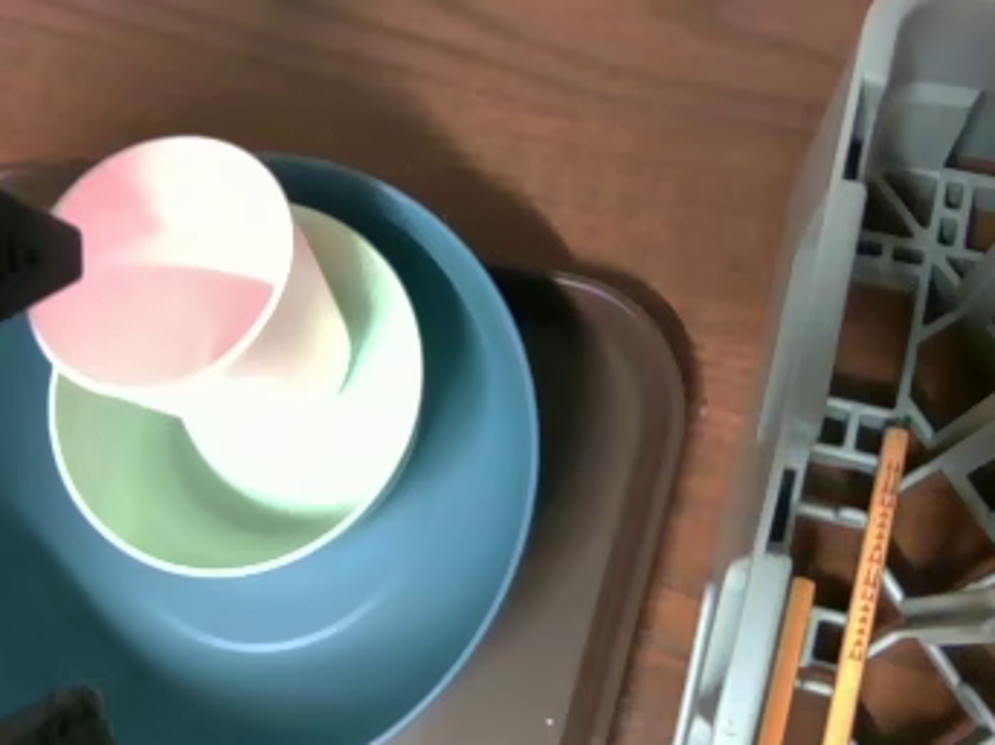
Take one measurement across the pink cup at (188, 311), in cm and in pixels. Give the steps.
True size: about 7.8 cm
Edges: (182, 137), (192, 412)
Apparent size = sqrt((192 - 182)^2 + (412 - 137)^2) = 275 px
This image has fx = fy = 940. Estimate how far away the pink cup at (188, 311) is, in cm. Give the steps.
Depth = focal length * true size / apparent size = 940 * 7.8 / 275 = 26.7 cm
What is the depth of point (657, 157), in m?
0.35
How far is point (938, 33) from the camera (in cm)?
25.5
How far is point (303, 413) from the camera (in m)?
0.29
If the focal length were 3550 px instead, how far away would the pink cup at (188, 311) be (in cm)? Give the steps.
Depth = focal length * true size / apparent size = 3550 * 7.8 / 275 = 100.7 cm
